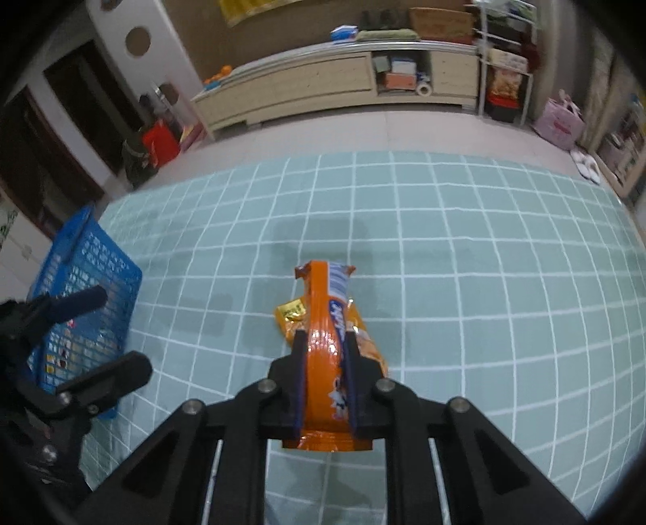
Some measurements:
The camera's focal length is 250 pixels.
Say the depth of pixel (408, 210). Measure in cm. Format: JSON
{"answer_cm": 24.1}
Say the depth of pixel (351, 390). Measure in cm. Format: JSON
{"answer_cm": 7.6}
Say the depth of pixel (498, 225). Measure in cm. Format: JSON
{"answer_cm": 20.6}
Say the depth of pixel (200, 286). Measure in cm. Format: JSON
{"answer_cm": 26.3}
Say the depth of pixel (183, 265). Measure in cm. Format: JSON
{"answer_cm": 28.7}
